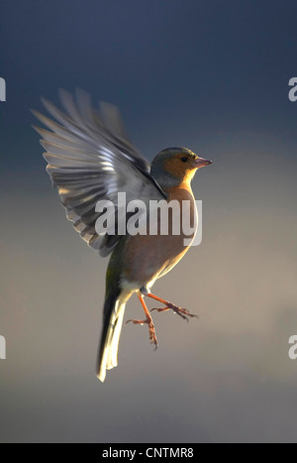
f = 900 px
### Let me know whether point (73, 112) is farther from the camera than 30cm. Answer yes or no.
Yes

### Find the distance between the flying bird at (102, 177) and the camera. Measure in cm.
Around 51.6cm

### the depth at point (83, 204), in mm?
Around 513mm

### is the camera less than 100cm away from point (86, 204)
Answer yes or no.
Yes

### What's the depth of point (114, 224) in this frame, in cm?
Around 51.6cm

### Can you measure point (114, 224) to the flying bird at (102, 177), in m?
Around 0.027m

